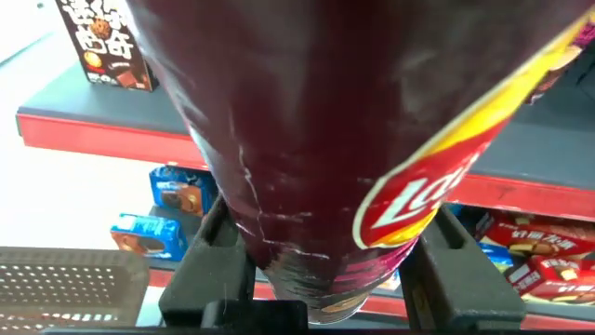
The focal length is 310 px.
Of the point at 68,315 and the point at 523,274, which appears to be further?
the point at 523,274

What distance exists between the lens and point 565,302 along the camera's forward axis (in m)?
0.715

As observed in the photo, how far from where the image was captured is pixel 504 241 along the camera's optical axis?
721mm

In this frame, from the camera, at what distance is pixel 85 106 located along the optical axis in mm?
373

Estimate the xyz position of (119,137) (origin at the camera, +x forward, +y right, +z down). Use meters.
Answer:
(0.364, -0.209, -0.040)

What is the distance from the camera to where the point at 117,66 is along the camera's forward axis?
0.382m

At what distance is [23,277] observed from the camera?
28.9cm

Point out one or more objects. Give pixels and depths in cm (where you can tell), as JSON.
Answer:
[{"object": "grey wire mesh basket", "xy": [64, 279]}, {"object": "grey metal shelf", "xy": [84, 135], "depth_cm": 36.5}]

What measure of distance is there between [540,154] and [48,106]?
644 mm

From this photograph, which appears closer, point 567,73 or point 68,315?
point 68,315

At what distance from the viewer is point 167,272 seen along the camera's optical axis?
64.3cm

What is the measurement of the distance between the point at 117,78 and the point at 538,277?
86.2cm

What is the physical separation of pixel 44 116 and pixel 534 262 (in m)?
0.905

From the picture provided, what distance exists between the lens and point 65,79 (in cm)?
40.2

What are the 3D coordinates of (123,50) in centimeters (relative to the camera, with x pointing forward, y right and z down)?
(36.7, -20.7, -14.4)

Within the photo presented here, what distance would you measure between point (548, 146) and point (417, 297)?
19.89 inches

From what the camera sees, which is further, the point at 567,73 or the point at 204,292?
the point at 567,73

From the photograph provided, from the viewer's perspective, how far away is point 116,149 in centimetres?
37.3
